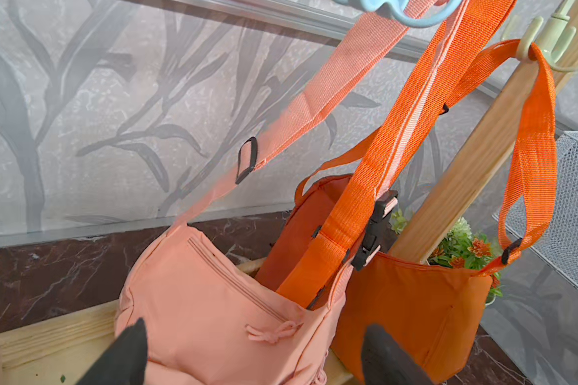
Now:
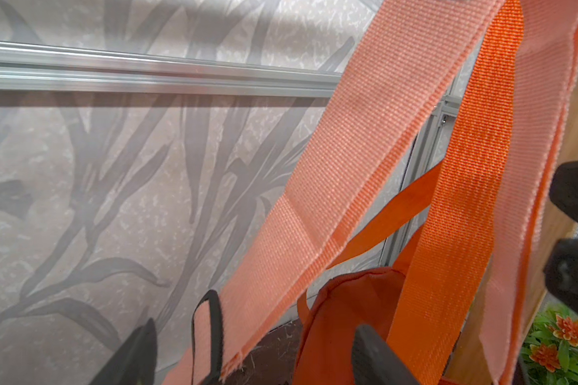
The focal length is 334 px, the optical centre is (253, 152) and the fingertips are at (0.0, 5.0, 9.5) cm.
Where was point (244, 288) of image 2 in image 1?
[272, 134]
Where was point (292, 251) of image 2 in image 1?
[300, 118]
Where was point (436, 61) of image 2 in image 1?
[382, 44]
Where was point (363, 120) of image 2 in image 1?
[348, 61]
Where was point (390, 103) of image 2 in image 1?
[360, 56]
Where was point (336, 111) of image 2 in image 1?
[338, 53]
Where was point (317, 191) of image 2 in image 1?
[319, 91]
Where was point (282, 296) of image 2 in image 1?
[290, 136]
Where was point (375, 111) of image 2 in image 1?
[353, 58]
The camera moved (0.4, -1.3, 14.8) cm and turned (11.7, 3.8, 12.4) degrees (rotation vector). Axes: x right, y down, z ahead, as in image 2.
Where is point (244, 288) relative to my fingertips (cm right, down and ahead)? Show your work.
Match in image 1: (272, 134)
Lens distortion: small, but non-square pixels can throw off triangulation
Depth by eye ≈ 15.3 cm
Right of the camera ≈ -0.4 cm
Down from the camera ≈ 5.8 cm
Offset = (right, down, depth) − fingertips = (-0.4, 5.8, 15.3) − (0.0, 5.0, 9.5) = (-0.4, 0.8, 5.8) cm
Between the fingers? no
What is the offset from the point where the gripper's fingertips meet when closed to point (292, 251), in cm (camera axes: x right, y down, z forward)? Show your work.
Match in image 1: (300, 118)
Lens distortion: small, but non-square pixels can throw off triangulation
Depth by eye ≈ 13.6 cm
Right of the camera ≈ 1.6 cm
Down from the camera ≈ 3.8 cm
Offset = (right, down, depth) − fingertips = (1.6, 3.8, 13.6) − (0.0, 5.0, 9.5) = (1.6, -1.2, 4.1) cm
Between the fingers? no
